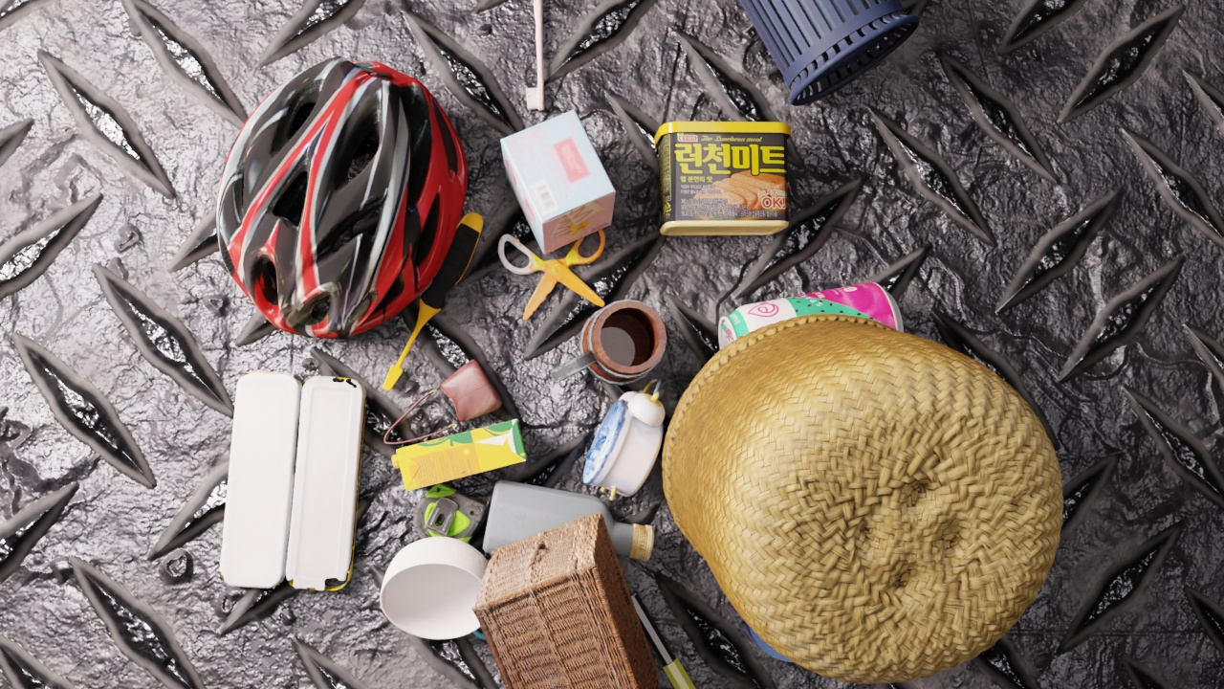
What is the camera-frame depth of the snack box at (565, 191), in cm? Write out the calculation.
Edge pixels: (533, 125), (584, 237)
Physical size parallel to the image plane: about 11.9 cm
Size in the image = sqrt((584 - 533)^2 + (237 - 125)^2) = 123 px
Focal length: about 880 px
Depth = focal length * physical size / size in the image = 880 * 11.9 / 123 = 85.1 cm
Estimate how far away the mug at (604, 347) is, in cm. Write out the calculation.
Edge pixels: (552, 376), (661, 319)
Physical size parallel to the image plane: about 11.8 cm
Size in the image = sqrt((661 - 552)^2 + (376 - 319)^2) = 123 px
Depth = focal length * physical size / size in the image = 880 * 11.8 / 123 = 84.4 cm
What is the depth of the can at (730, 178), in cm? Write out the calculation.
Edge pixels: (659, 178), (787, 178)
Physical size parallel to the image plane: about 12.9 cm
Size in the image = 787 - 659 = 128 px
Depth = focal length * physical size / size in the image = 880 * 12.9 / 128 = 88.7 cm
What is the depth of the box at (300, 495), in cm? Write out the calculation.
Edge pixels: (291, 374), (273, 588)
Physical size parallel to the image plane: about 20.9 cm
Size in the image = sqrt((291 - 273)^2 + (588 - 374)^2) = 215 px
Depth = focal length * physical size / size in the image = 880 * 20.9 / 215 = 85.5 cm
